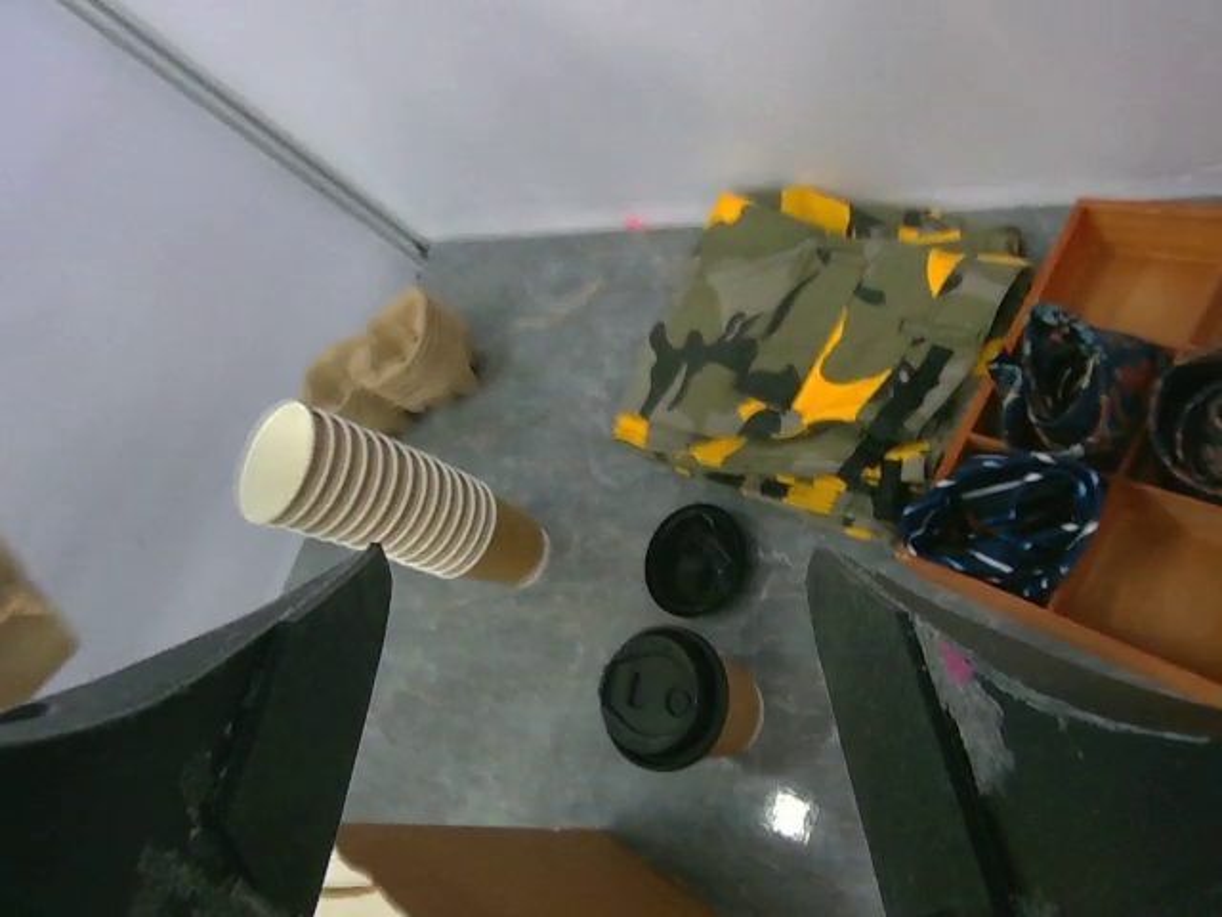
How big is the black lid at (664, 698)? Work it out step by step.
True span ≈ 8.3 cm
Endpoints: (648, 631), (682, 767)
Span in the image = √((682 - 648)² + (767 - 631)²) = 140 px
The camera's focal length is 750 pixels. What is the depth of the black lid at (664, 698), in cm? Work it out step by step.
Distance = focal length · true span / span in the image = 750 · 8.3 / 140 = 44.5 cm
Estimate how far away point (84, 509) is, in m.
0.84
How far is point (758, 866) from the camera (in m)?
0.49
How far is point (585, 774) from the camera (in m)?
0.59
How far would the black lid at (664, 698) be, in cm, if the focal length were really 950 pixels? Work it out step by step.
Distance = focal length · true span / span in the image = 950 · 8.3 / 140 = 56.3 cm
